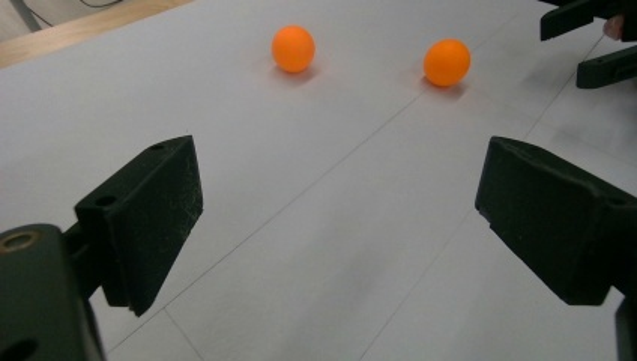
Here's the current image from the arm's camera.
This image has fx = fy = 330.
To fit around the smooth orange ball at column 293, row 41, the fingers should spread 3.8 cm.
